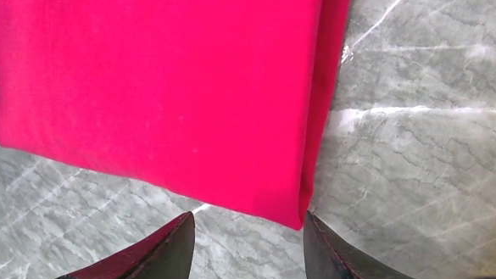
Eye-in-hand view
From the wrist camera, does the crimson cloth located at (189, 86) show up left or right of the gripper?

Left

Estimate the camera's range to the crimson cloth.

About 180 millimeters

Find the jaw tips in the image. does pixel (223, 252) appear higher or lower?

Lower

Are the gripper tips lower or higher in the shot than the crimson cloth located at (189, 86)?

Lower

